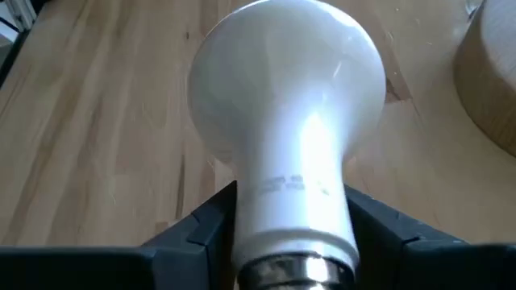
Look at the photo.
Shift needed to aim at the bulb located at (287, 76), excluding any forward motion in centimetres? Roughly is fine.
Left by 0 centimeters, up by 5 centimeters.
